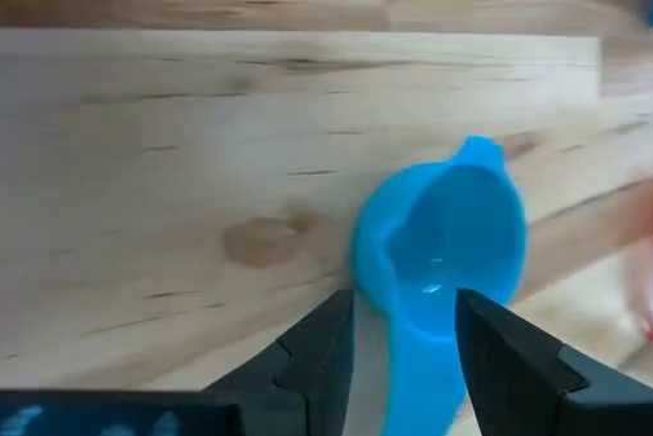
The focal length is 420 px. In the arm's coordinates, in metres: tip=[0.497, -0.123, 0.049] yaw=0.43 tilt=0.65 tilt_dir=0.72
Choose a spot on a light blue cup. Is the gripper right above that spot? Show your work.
Light blue cup: at (440, 238)
Spot straight below the gripper: (314, 268)
Error right in the image ≈ 0.053 m
Error up in the image ≈ 0.007 m
Image right, in the arm's axes = (cos(yaw), sin(yaw)) = (cos(0.43), sin(0.43)) = (0.909, 0.417)
Image up, in the arm's axes = (-sin(yaw), cos(yaw)) = (-0.417, 0.909)
Move = error right · image right + error up · image up = 0.053 · (0.909, 0.417) + 0.007 · (-0.417, 0.909) = (0.045, 0.028) m
Goal = tip + move = (0.497, -0.123) + (0.045, 0.028) = (0.542, -0.095) m
Length of the move = √(0.045² + 0.028²) = 0.053 m
Lined up (within 0.02 m)? 0.053 ≥ 0.02, so no
